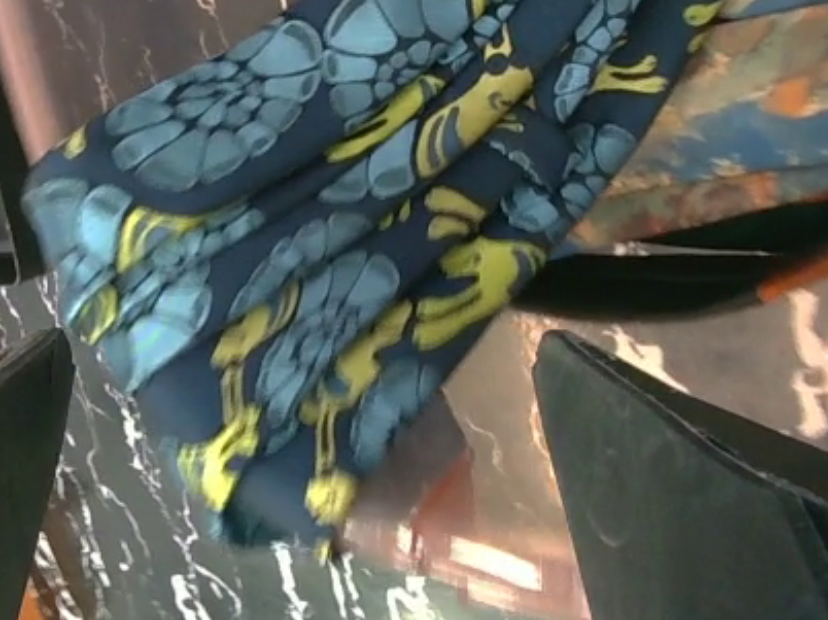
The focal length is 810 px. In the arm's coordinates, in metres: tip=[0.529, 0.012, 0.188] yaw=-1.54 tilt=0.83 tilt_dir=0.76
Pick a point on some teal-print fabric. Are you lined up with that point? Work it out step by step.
Teal-print fabric: at (287, 235)
Spot straight below the gripper: (442, 267)
Error right in the picture ≈ -0.027 m
Error up in the picture ≈ 0.010 m
Picture right, in the arm's axes = (cos(yaw), sin(yaw)) = (cos(-1.54), sin(-1.54)) = (0.031, -1.000)
Picture up, in the arm's axes = (-sin(yaw), cos(yaw)) = (1.000, 0.031)
Move = error right * picture right + error up * picture up = -0.027 * (0.031, -1.000) + 0.010 * (1.000, 0.031) = (0.009, 0.027) m
Goal = tip + move = (0.529, 0.012) + (0.009, 0.027) = (0.538, 0.039) m
Length of the move = sqrt(0.009^2 + 0.027^2) = 0.028 m
Lined up (within 0.02 m)? 0.028 >= 0.02, so no
